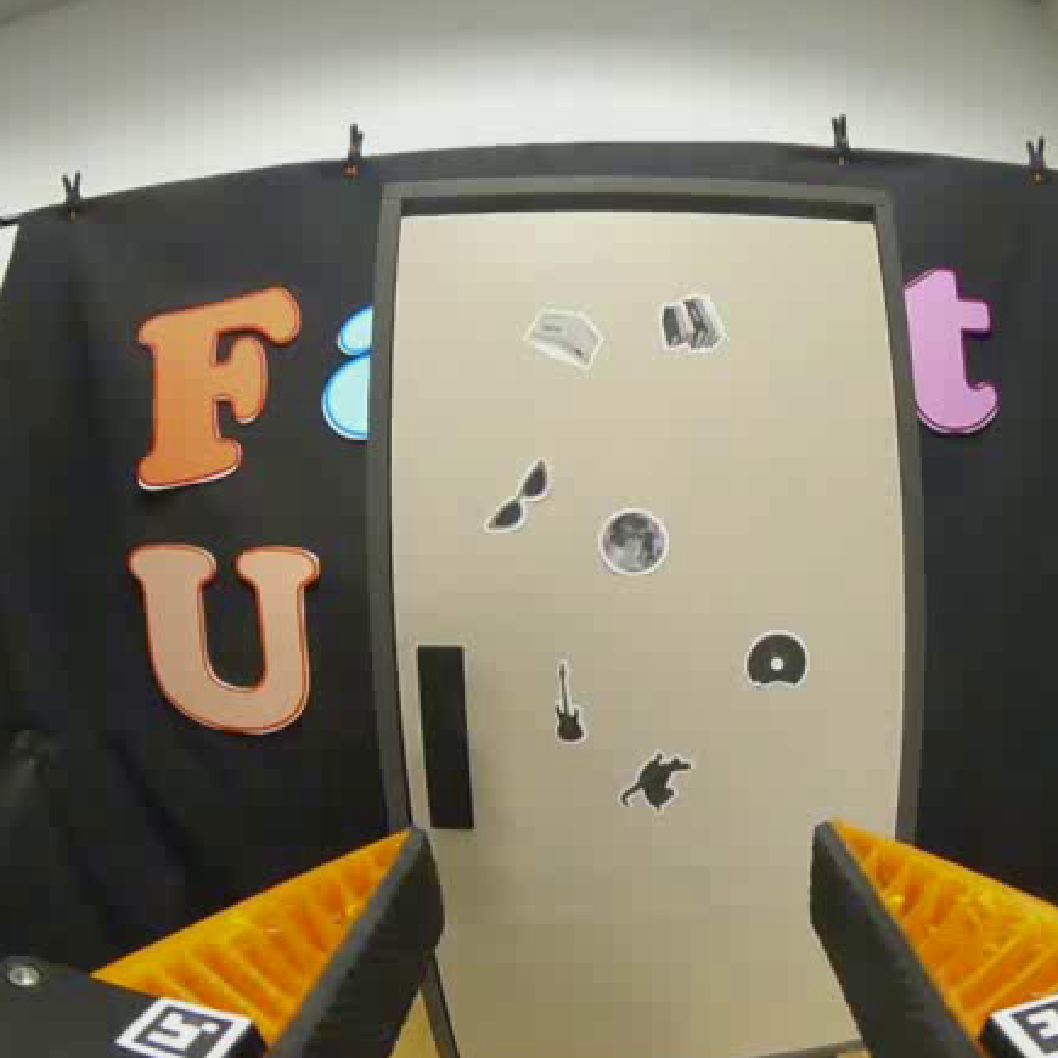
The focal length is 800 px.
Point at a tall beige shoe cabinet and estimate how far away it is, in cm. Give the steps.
Location: (650, 626)
Endpoints: (395, 637), (908, 626)
Span in the image = sqrt((908 - 395)^2 + (637 - 626)^2) = 513 px
Physical span ≈ 26.0 cm
Distance from the camera = focal length * physical span / span in the image = 800 * 26.0 / 513 = 40.5 cm
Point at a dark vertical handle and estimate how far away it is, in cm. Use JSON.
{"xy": [441, 735], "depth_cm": 36.5}
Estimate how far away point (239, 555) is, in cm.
86.3
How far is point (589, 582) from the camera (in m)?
0.38
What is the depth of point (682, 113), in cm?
124.9
